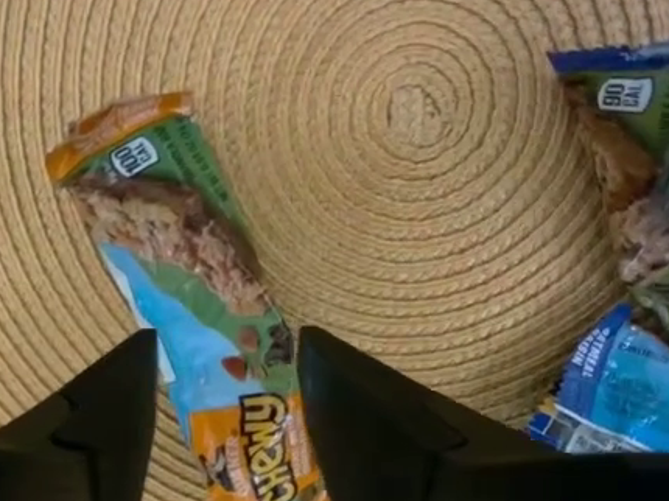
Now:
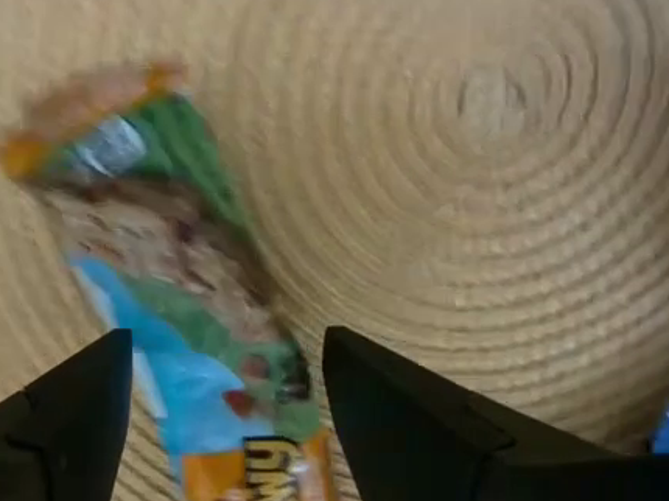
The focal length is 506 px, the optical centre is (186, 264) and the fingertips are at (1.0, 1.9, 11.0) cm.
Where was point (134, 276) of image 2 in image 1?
[150, 260]
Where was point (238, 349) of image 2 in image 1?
[234, 322]
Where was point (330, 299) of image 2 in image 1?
[297, 277]
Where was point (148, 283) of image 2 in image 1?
[162, 267]
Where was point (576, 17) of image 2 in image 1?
[474, 48]
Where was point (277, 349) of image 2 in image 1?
[266, 321]
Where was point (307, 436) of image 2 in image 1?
[290, 392]
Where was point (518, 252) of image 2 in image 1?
[446, 233]
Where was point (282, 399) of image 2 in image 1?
[270, 362]
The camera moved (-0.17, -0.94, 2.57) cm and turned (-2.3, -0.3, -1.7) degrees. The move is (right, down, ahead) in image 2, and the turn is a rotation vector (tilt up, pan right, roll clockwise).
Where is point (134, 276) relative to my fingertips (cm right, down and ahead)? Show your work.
Same point in image 1: (150, 260)
Lens distortion: small
With the camera's turn undone = (150, 260) rotated by (2.3, 0.3, 1.7) degrees = (153, 239)
Parallax in y = 239 − 276 = -37 px
Pixels from centre = 239 − 264 = -25 px
Depth = (focal length × move down − pixels from centre × move ahead) / parallax = (506 × (-0.94) − (-25) × 2.57) / (-37) = (-475.64 − (-64.25)) / (-37) = -411.39 / (-37) = 11.1 cm
Right of the camera = (x − centre x) × depth / focal length = (134 − 186) × 11.1 / 506 = -1.1 cm
Down from the camera = (y − centre y) × depth / focal length = (276 − 264) × 11.1 / 506 = 0.3 cm
Offset = (right, down, depth) − fingertips = (-1.1, 0.3, 11.1) − (1.0, 1.9, 11.0) = (-2.1, -1.6, 0.1) cm
Between the fingers? maybe
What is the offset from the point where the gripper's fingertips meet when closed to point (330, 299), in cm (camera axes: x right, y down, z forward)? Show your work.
Same point in image 1: (297, 277)
Lens distortion: small
With the camera's turn undone = (297, 277) rotated by (2.3, 0.3, 1.7) degrees = (300, 260)
Parallax in y = 260 − 299 = -39 px
Pixels from centre = 260 − 264 = -4 px
Depth = (focal length × move down − pixels from centre × move ahead) / parallax = (506 × (-0.94) − (-4) × 2.57) / (-39) = (-475.64 − (-10.28)) / (-39) = -465.36 / (-39) = 11.9 cm
Right of the camera = (x − centre x) × depth / focal length = (330 − 186) × 11.9 / 506 = 3.4 cm
Down from the camera = (y − centre y) × depth / focal length = (299 − 264) × 11.9 / 506 = 0.8 cm
Offset = (right, down, depth) − fingertips = (3.4, 0.8, 11.9) − (1.0, 1.9, 11.0) = (2.4, -1.1, 0.9) cm
Between the fingers? maybe
